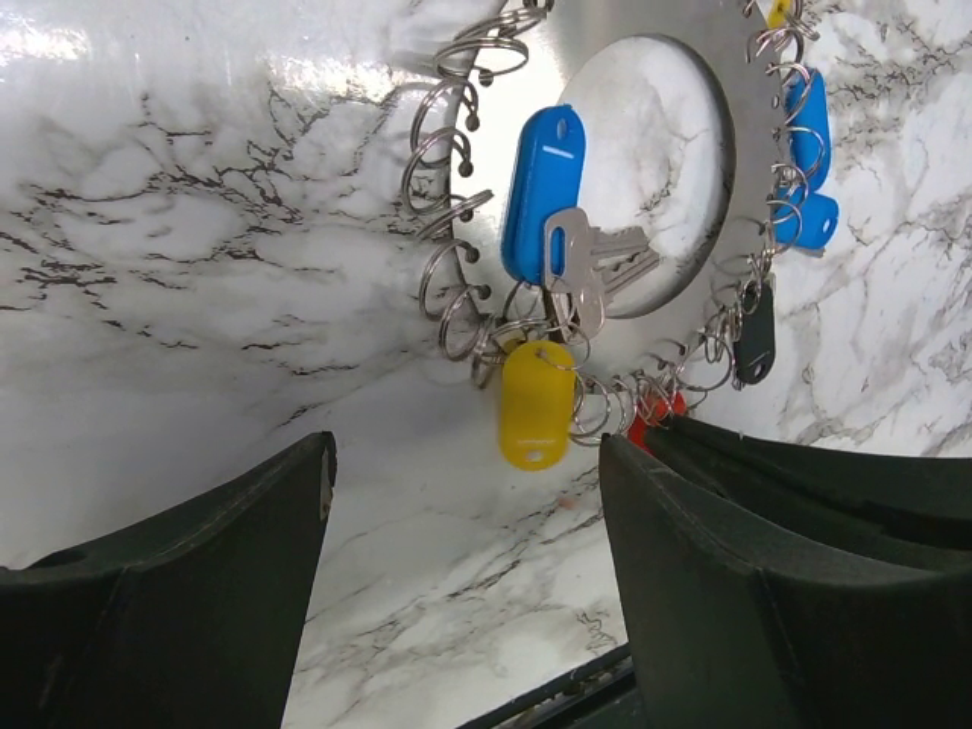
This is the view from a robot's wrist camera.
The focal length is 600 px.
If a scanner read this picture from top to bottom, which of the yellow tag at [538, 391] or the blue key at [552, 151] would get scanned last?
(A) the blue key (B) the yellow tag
(B)
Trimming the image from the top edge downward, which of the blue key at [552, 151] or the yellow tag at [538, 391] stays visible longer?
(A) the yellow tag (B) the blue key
(A)
